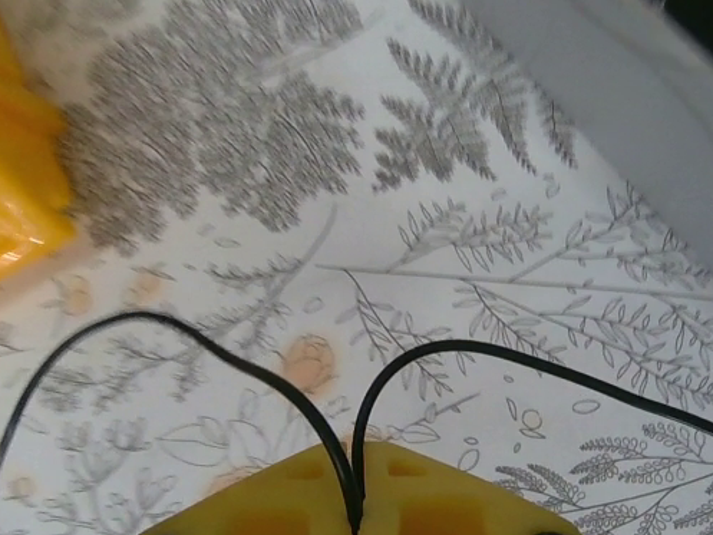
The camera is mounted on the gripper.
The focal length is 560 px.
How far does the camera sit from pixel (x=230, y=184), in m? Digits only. 0.20
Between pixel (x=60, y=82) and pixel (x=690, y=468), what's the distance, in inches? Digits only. 10
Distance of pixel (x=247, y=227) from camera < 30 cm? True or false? true
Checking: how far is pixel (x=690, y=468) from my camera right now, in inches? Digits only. 6
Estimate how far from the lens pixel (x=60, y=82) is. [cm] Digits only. 22
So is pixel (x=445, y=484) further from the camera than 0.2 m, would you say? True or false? false
